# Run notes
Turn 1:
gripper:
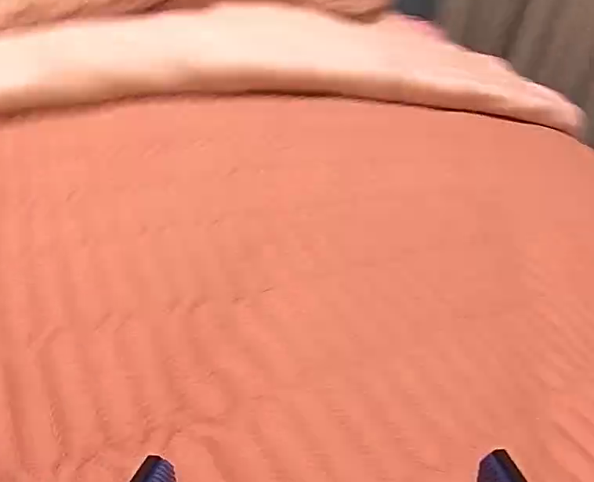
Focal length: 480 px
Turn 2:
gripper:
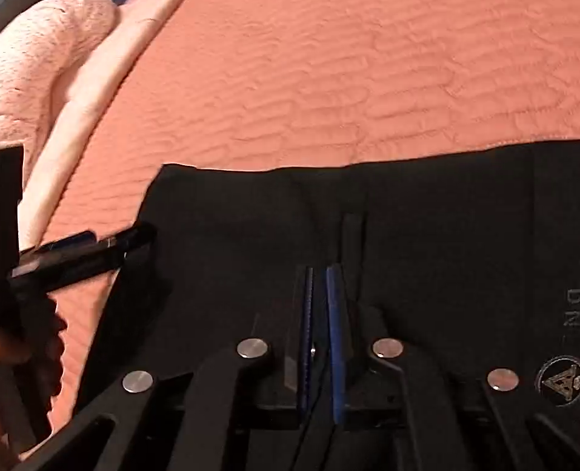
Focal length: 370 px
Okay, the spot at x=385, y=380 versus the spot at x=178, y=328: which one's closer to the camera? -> spot at x=385, y=380
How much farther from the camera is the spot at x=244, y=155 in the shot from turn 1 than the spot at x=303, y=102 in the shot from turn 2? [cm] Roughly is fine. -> 11
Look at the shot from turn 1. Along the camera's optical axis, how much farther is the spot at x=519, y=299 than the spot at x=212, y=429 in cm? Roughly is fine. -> 13
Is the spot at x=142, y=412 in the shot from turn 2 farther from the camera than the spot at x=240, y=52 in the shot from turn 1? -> Nope
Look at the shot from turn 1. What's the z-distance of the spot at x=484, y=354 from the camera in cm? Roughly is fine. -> 27
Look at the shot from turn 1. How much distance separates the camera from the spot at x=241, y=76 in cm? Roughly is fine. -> 53
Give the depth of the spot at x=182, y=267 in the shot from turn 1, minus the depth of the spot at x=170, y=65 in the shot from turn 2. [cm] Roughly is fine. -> -31
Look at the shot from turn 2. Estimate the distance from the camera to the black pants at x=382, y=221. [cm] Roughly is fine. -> 20
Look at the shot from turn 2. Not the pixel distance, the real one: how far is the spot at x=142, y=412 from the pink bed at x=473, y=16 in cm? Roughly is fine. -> 32
